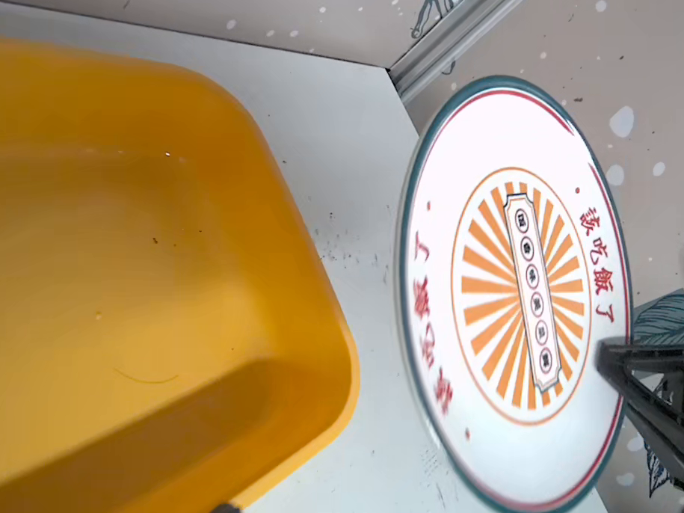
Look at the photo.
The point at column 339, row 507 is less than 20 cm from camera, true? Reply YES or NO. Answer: NO
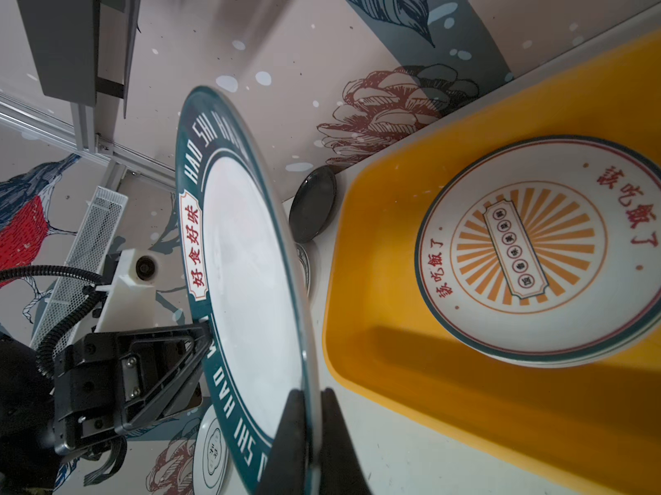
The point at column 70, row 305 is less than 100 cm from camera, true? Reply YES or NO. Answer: YES
